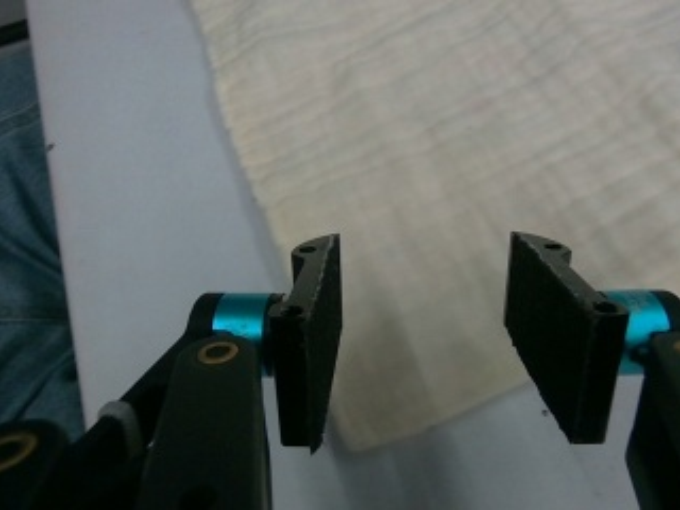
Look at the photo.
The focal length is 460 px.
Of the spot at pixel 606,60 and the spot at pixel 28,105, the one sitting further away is the spot at pixel 28,105.
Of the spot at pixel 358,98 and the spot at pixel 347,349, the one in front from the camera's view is the spot at pixel 347,349.
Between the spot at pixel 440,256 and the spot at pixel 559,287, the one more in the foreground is the spot at pixel 559,287.
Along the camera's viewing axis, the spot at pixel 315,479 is 4 inches out.
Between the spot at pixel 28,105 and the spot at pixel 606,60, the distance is 13 inches.
